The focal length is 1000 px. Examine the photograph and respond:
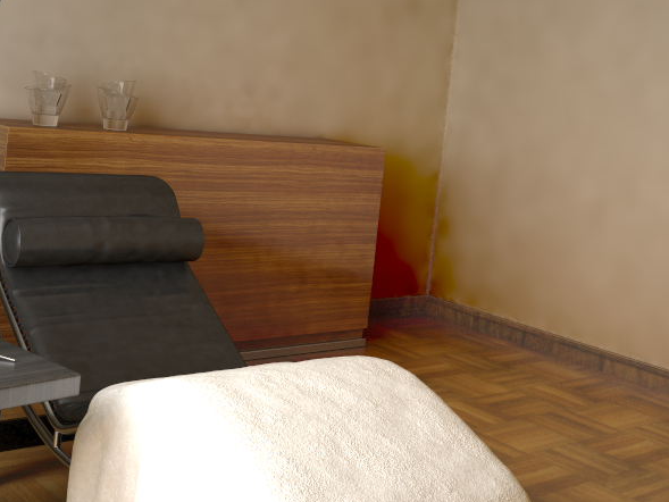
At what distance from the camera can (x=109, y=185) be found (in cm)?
308

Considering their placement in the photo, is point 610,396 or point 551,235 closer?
point 610,396

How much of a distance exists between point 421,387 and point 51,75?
1.97 metres

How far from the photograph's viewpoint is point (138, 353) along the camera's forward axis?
2752 millimetres

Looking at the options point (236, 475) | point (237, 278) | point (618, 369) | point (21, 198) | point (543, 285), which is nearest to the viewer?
point (236, 475)

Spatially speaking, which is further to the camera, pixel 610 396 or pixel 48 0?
pixel 610 396

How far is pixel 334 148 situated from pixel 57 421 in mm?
2058

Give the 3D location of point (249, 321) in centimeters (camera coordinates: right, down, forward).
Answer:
(-34, 28, 417)

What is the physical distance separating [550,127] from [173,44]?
1.80 m

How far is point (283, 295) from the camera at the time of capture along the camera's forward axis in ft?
13.9

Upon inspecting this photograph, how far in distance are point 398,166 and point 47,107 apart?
202cm

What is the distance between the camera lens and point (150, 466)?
6.73 feet

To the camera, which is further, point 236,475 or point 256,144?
point 256,144

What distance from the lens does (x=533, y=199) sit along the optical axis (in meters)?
4.81

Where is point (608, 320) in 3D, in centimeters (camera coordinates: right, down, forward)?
(123, 31, 449)

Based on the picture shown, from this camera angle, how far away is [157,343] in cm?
281

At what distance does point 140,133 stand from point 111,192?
735mm

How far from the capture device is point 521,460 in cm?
333

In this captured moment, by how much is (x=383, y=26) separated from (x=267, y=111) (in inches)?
31.1

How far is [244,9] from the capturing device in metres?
4.38

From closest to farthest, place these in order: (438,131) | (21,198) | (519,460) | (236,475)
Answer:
(236,475)
(21,198)
(519,460)
(438,131)

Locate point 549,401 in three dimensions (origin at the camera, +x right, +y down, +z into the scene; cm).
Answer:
(85, 59, 400)

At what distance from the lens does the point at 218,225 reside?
13.1 feet
